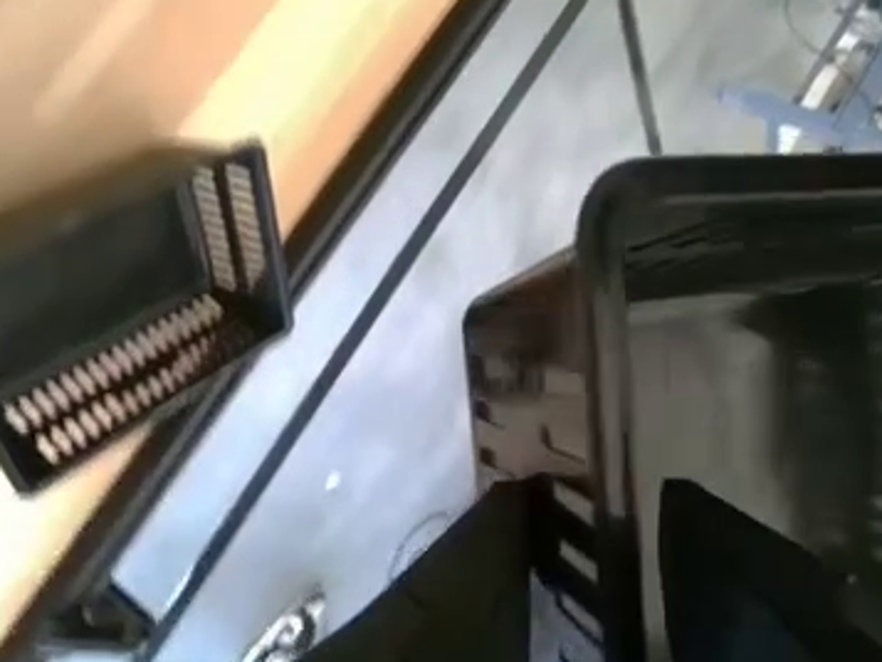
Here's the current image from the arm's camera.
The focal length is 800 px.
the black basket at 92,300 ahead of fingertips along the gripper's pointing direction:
11.2 inches
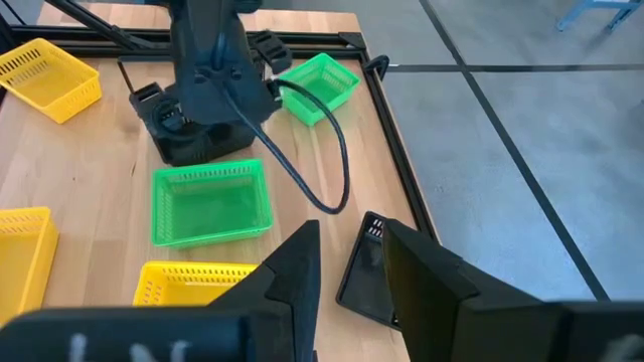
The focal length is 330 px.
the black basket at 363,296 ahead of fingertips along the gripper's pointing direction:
12.6 inches
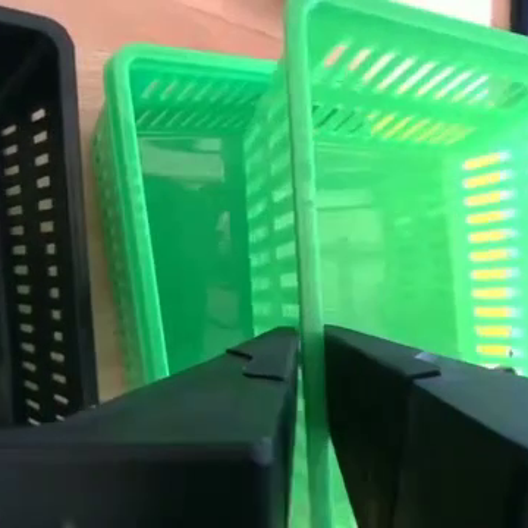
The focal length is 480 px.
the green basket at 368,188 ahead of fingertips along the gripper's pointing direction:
4.2 inches
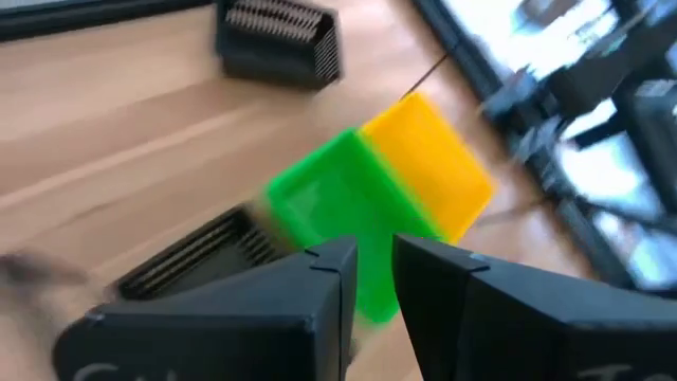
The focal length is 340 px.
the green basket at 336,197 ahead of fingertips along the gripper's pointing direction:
11.5 inches
